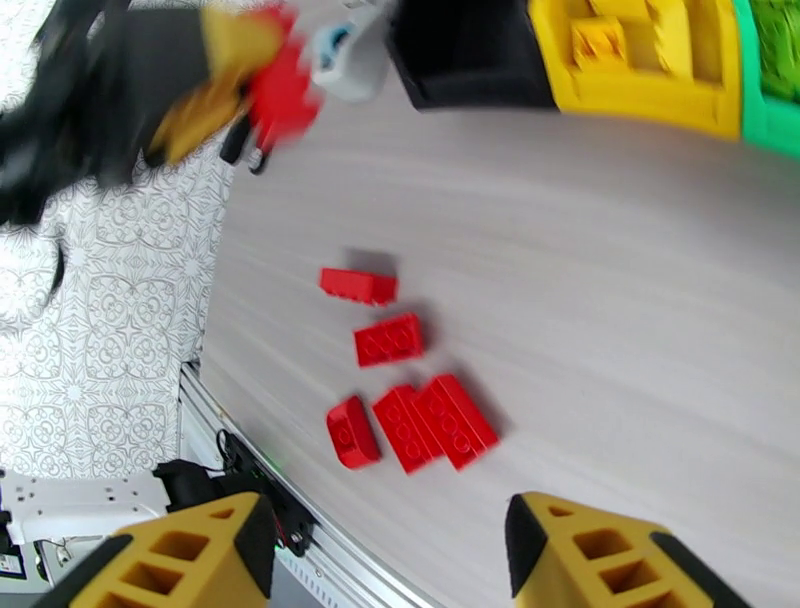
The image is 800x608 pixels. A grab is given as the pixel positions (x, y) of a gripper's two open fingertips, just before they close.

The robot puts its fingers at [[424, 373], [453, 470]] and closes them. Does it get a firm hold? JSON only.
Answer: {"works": true}

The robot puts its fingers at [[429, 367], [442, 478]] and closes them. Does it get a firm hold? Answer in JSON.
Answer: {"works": true}

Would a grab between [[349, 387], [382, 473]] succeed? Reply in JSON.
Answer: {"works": true}

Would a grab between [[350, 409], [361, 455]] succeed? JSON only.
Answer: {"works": false, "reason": "too_narrow"}

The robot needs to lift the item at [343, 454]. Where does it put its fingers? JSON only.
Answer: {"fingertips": [[346, 390], [365, 474]]}

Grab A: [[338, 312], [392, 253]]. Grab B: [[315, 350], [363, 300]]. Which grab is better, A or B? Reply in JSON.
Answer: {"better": "A", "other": "finger_hits_object"}

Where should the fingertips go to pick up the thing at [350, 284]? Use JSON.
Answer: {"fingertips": [[359, 312], [369, 261]]}

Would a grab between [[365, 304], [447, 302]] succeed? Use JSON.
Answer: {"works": false, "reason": "slips"}

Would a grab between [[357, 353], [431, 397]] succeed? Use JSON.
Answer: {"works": false, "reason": "slips"}

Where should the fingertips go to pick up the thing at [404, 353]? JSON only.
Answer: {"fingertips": [[367, 324], [438, 345]]}

